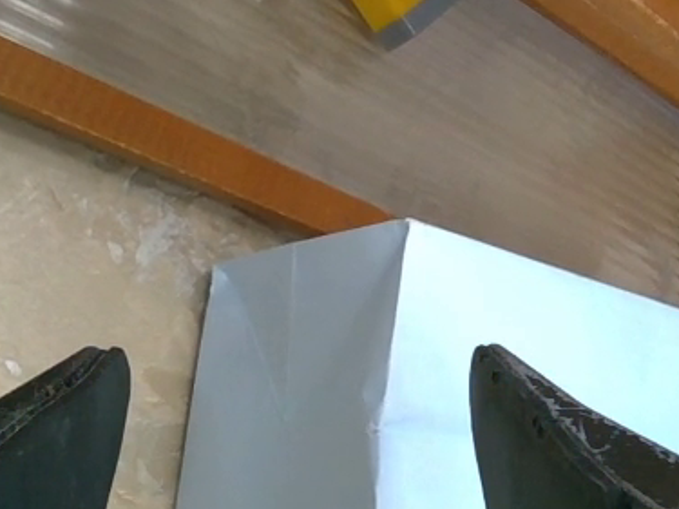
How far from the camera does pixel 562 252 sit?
0.42 meters

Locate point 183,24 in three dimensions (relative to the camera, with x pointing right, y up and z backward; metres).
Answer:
(-0.062, 0.091, -0.306)

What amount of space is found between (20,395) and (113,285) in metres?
0.17

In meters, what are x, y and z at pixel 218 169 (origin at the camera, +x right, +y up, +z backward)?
(-0.045, 0.032, -0.289)

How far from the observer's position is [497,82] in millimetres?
408

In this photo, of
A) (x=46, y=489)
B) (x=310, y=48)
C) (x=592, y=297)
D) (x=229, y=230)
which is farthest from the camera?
(x=310, y=48)

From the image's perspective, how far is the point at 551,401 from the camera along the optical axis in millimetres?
111

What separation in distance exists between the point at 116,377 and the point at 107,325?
14.0cm

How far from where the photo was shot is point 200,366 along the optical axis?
284 millimetres

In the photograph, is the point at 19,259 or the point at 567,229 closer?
the point at 19,259

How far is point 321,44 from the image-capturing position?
1.127ft

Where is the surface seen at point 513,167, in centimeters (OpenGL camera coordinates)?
(9.0, 4.5, -40.6)

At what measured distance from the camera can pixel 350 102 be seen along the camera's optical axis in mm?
348

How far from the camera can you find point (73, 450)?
0.12m

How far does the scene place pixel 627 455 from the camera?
9.1cm

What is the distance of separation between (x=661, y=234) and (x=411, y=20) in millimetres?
230

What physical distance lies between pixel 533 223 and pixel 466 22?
0.360ft

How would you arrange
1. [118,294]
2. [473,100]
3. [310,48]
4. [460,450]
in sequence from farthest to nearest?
[473,100], [310,48], [118,294], [460,450]

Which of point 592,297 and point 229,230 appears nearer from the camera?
point 592,297

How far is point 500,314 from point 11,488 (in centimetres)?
15.5

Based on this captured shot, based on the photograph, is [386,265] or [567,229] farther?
[567,229]

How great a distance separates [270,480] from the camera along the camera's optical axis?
0.23 m
